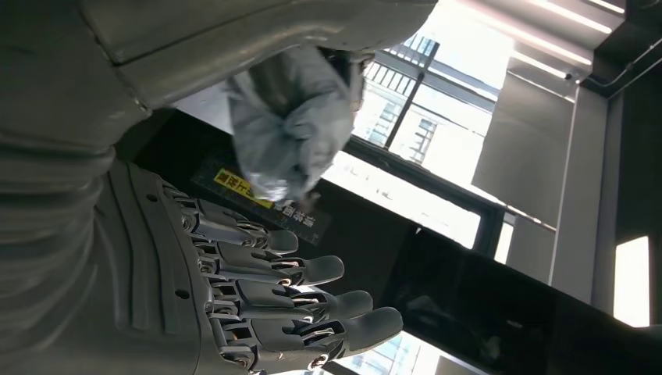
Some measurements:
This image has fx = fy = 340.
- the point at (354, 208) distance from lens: 0.46 meters
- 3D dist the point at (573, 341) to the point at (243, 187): 0.45 meters
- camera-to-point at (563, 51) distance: 2.76 meters
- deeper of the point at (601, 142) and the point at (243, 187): the point at (601, 142)
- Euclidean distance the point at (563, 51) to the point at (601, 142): 0.82 meters
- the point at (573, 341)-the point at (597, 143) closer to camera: the point at (573, 341)
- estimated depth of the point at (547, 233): 2.38 meters
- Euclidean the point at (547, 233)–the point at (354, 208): 2.46 meters
